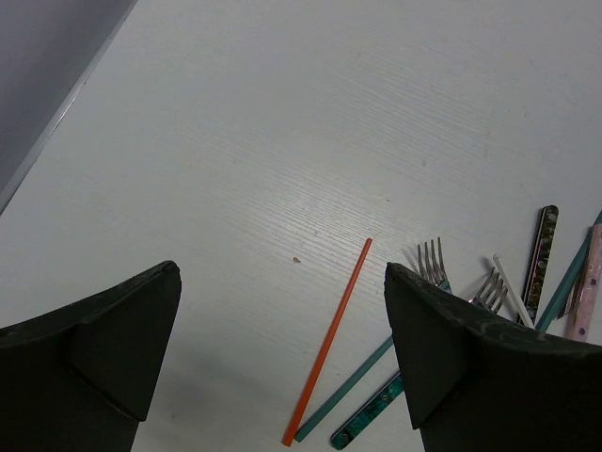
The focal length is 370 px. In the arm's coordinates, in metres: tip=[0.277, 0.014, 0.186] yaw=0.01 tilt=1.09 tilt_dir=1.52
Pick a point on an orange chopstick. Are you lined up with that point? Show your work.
Orange chopstick: pixel (312, 380)
Where the gripper would land if lowered vertically: (268, 288)
Error right in the image ≈ 0.038 m
Error up in the image ≈ -0.076 m
Image right, in the arm's axes = (cos(yaw), sin(yaw)) = (cos(0.01), sin(0.01)) = (1.000, 0.010)
Image up, in the arm's axes = (-sin(yaw), cos(yaw)) = (-0.010, 1.000)
Move = error right × image right + error up × image up = 0.038 × (1.000, 0.010) + (-0.076) × (-0.010, 1.000) = (0.039, -0.076) m
Target = tip + move = (0.277, 0.014) + (0.039, -0.076) = (0.316, -0.062) m
Distance to move = √(0.039² + (-0.076)²) = 0.085 m
Lined up (within 0.02 m)? 0.085 ≥ 0.02, so no
